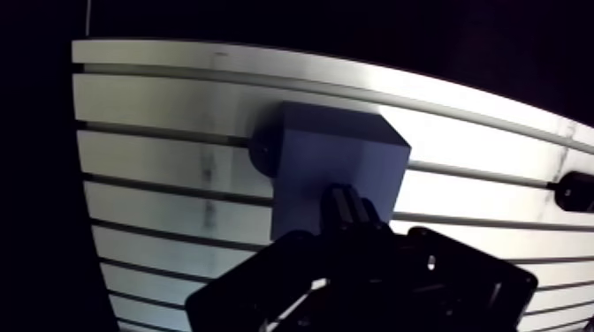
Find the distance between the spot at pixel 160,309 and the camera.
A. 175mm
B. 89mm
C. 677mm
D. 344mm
D
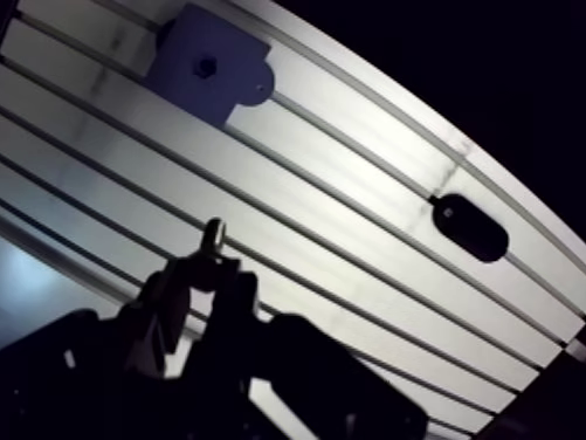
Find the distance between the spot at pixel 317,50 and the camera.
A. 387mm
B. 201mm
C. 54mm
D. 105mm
A
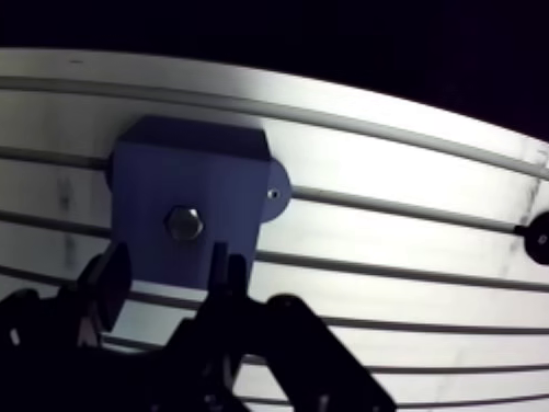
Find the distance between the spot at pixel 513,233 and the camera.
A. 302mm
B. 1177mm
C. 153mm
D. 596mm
A
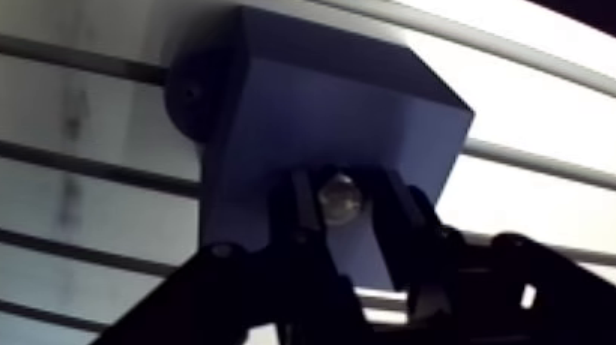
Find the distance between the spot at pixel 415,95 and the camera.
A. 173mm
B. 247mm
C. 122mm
A
